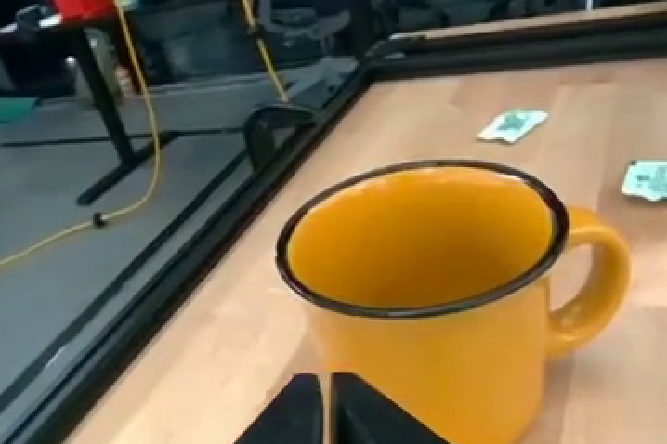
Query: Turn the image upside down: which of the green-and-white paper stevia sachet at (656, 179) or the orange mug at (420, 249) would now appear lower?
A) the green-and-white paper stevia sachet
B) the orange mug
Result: A
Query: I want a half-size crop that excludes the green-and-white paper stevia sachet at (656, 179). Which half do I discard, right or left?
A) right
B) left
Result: A
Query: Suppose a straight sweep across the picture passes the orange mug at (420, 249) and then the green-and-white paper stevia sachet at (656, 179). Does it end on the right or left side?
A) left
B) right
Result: B
